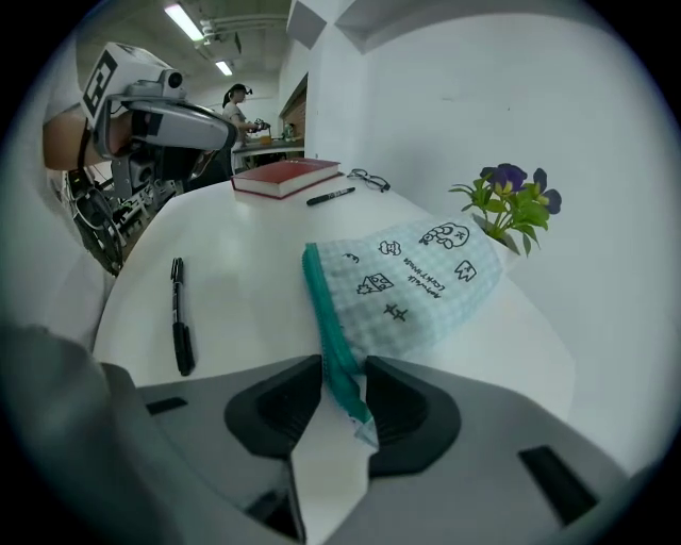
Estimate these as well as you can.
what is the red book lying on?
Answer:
the red book is lying on the white table.
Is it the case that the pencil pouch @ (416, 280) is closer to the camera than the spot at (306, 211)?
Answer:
Yes
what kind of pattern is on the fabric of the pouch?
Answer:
it has a pale checked pattern with little black doodles printed over it.
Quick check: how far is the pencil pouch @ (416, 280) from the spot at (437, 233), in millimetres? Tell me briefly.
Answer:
About 58 millimetres.
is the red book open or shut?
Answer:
the red book is shut and lying flat.
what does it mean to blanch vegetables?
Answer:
boil them briefly, then chill in ice water
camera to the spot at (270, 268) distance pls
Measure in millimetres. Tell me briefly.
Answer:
Looks like 166 millimetres.
